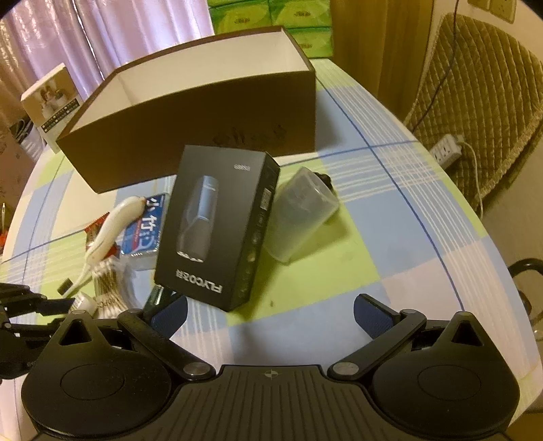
> Locate an open brown box and estimate the distance from the camera (centimeters).
<190, 135>, 27.4 centimeters
